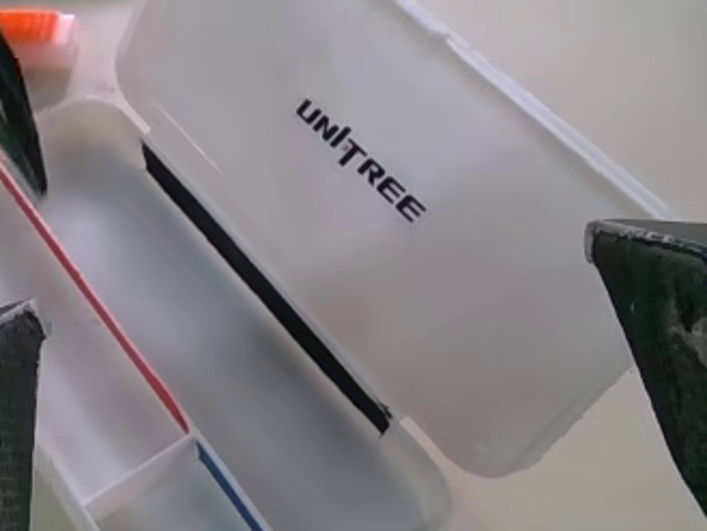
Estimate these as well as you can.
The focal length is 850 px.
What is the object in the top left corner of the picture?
A small orange and whitish object

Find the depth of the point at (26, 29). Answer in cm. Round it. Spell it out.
Thirty-two centimetres.

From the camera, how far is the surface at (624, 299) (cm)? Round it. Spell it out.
Ten centimetres.

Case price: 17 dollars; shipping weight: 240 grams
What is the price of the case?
17 dollars

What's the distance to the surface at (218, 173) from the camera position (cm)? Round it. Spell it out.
Twenty-eight centimetres.

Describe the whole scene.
An open, translucent plastic case lies on a pale surface, with UNITREE printed in dark letters on its lid. Beside it is a white divided tray with red and blue strips along its edges, and a small orange and whitish object sits in the top left. Dark gripper parts reach in from the left and right sides.

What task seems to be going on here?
Possibly packing or closing a case

